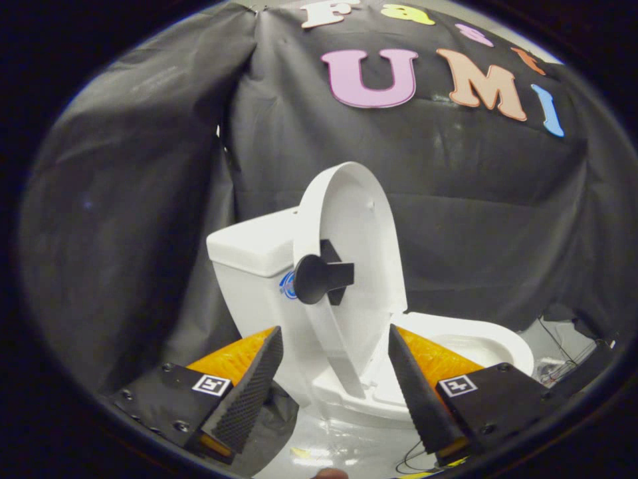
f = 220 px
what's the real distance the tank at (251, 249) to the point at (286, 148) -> 51 cm.
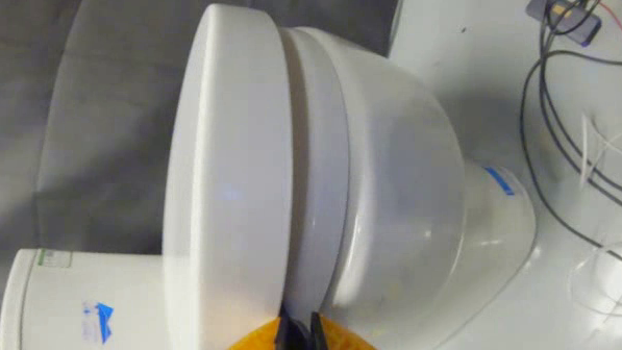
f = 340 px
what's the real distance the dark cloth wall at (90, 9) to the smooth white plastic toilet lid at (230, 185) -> 62 cm.
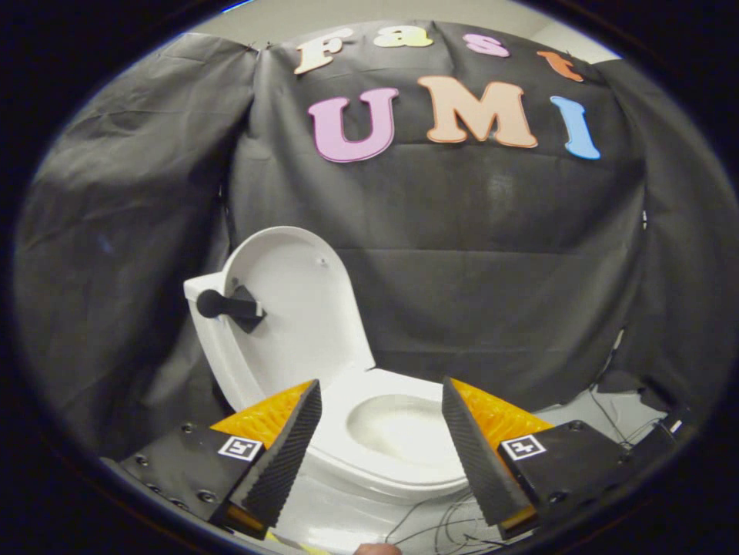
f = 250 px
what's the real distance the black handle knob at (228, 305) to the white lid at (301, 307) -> 21 cm.
